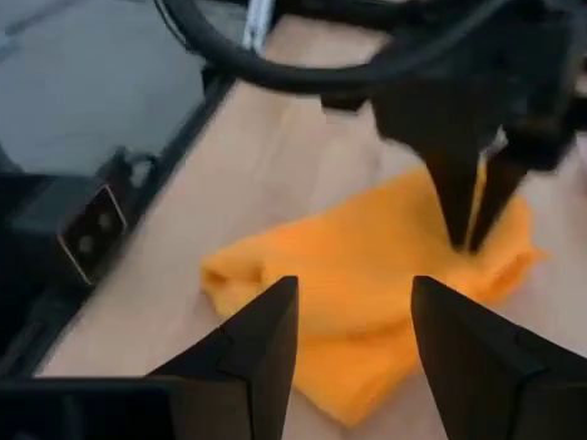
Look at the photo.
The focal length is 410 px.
Which lies at the greater depth: the point at 348,167 or the point at 327,270?
point at 348,167
Tell me how far into the scene the point at 457,418 sits, measured from the camera. Use cm.
7.9
Estimate depth: the point at 390,399. Use cm.
19.9
what's the real distance the point at 327,270 to the point at 501,235
Use cm.
11.3
How far from the camera would you say the point at 85,194 is (cm)?
21.3
Which sits in front relative to the camera, the point at 255,310 or the point at 501,235?
point at 255,310
